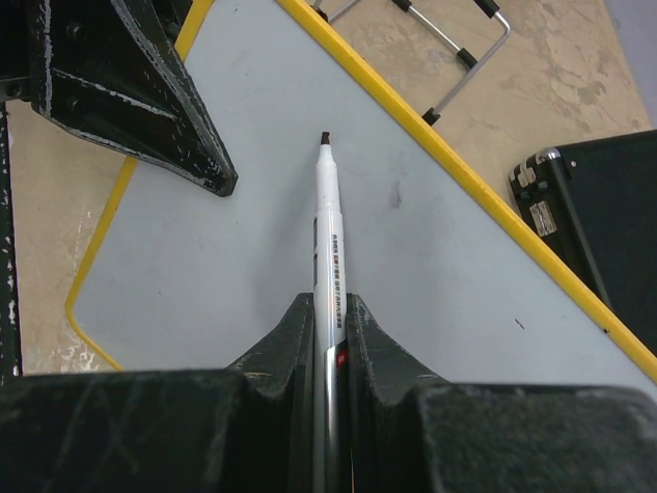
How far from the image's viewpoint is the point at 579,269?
0.371 meters

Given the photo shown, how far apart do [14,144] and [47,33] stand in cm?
24.8

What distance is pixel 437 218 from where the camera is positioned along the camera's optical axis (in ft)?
0.496

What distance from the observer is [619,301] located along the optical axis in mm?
358

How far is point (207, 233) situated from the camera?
203 millimetres

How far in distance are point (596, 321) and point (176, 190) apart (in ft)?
0.616

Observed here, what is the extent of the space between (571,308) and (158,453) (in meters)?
0.156

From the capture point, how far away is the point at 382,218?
160 mm

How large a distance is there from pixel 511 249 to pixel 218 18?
5.38 inches

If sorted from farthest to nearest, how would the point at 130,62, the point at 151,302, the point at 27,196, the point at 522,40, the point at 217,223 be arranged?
the point at 522,40, the point at 27,196, the point at 151,302, the point at 217,223, the point at 130,62

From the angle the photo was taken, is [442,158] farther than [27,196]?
No

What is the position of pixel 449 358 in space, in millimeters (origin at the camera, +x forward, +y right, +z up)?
(174, 52, -48)

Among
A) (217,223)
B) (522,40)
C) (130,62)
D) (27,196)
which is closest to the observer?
(130,62)

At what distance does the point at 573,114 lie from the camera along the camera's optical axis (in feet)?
1.584

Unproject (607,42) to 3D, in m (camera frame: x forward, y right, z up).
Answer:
(0.527, 0.366, 0.268)

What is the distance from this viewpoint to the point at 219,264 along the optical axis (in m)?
0.209

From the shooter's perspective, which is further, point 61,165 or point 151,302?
point 61,165

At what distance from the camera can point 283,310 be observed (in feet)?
0.669

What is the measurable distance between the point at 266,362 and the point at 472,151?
412 mm

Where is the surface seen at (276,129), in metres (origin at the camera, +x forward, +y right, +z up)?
(0.162, -0.020, 0.046)

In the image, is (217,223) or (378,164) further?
(217,223)

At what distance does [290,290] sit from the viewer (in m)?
0.197

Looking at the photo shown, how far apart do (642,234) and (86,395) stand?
476 millimetres
